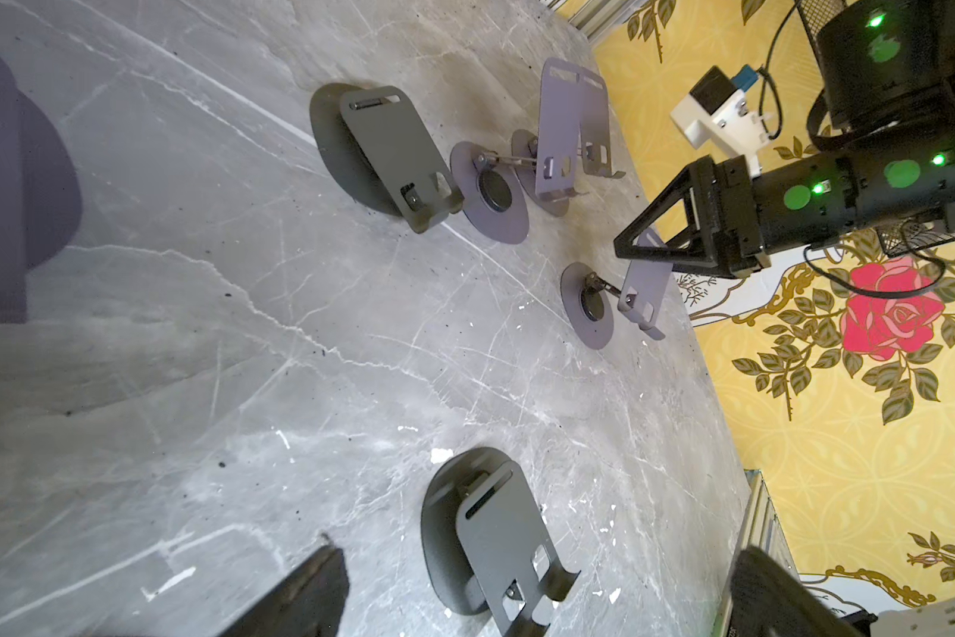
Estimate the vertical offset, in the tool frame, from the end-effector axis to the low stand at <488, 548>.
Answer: 10.3 centimetres down
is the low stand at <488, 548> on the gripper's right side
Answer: no
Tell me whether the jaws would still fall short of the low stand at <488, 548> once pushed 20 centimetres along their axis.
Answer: no
